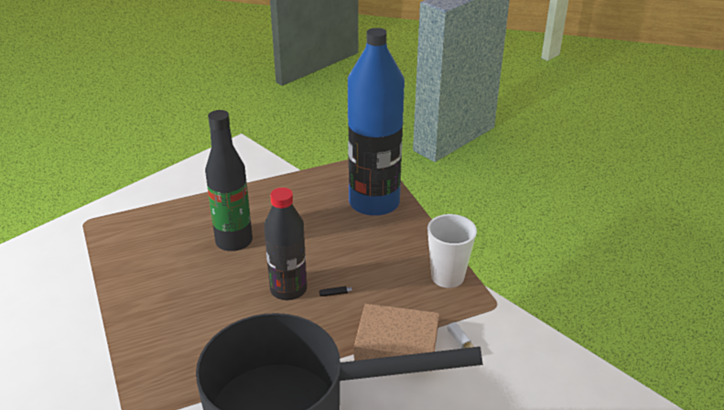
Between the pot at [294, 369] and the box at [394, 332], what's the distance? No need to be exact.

6 inches

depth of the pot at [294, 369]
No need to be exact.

41 inches

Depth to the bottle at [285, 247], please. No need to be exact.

43 inches

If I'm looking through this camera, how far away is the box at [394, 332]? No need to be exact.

42 inches

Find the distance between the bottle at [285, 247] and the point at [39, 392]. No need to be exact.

14 inches

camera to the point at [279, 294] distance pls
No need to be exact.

45 inches

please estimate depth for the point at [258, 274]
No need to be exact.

47 inches

